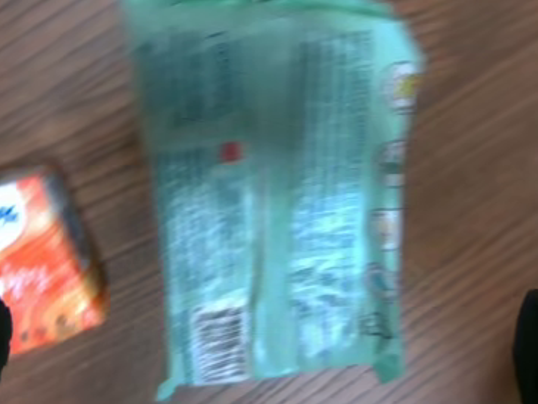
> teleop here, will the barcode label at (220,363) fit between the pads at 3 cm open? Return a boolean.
True
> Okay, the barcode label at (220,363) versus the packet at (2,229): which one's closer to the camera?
barcode label
